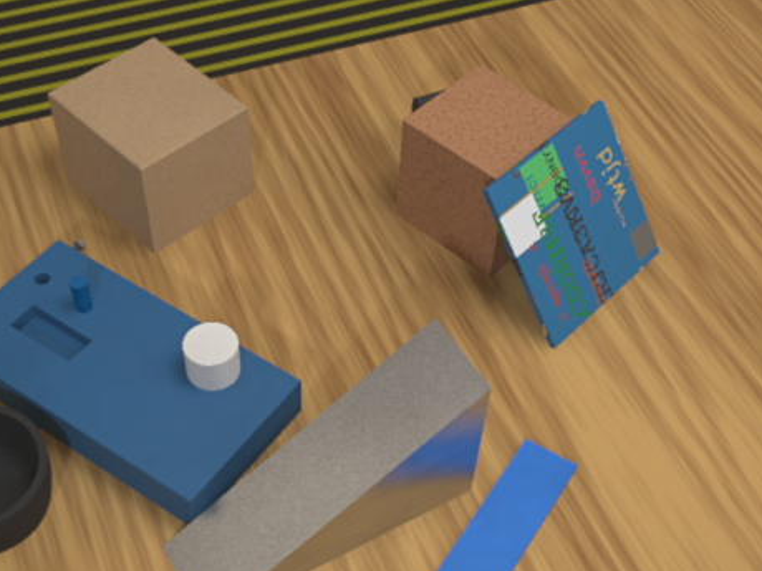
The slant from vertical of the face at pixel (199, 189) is 0°.
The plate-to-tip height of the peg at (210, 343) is 0.02 metres.
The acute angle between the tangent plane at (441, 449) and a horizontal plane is 90°.
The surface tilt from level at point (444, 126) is 0°.
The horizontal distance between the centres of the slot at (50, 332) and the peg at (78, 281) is 0.02 metres.
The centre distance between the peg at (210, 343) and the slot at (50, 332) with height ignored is 0.08 metres.
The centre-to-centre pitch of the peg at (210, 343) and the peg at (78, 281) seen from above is 0.07 metres.
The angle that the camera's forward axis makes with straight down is 42°.
